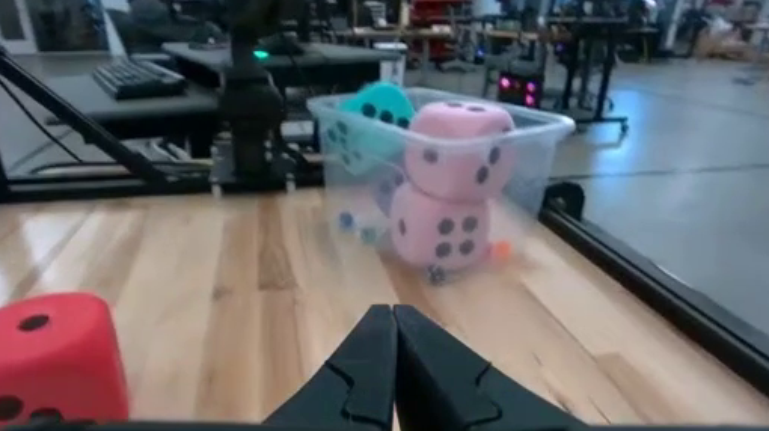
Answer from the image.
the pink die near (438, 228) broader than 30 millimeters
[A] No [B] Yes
[B]
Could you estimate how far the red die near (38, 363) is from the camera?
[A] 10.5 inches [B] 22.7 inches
[A]
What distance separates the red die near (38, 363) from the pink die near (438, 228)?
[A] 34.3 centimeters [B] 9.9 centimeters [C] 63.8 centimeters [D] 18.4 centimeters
[A]
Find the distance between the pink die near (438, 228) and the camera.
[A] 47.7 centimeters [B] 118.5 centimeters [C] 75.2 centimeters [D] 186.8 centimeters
[A]
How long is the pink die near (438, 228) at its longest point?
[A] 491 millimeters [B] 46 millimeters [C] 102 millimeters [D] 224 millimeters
[C]
